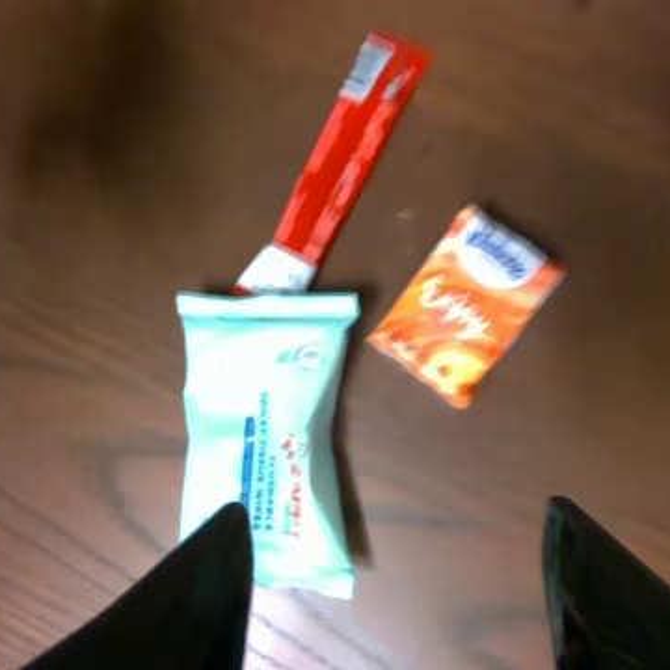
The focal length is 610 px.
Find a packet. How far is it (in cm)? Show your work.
Position in the image: (486, 280)
Opposite edges: (415, 375), (516, 237)
Size in the image = √((516 − 415)² + (375 − 237)²) = 171 px
Real size ≈ 7.2 cm
Distance from the camera = focal length × real size ÷ size in the image = 610 × 7.2 ÷ 171 = 25.7 cm
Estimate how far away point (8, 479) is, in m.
0.299
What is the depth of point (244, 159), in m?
0.304
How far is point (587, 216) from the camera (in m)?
0.282
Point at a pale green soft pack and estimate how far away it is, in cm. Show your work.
Position in the image: (267, 341)
Opposite edges: (268, 296), (268, 585)
Size in the image = 585 − 296 = 289 px
Real size ≈ 12.5 cm
Distance from the camera = focal length × real size ÷ size in the image = 610 × 12.5 ÷ 289 = 26.4 cm
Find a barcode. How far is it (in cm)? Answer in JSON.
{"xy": [375, 56], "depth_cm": 29.7}
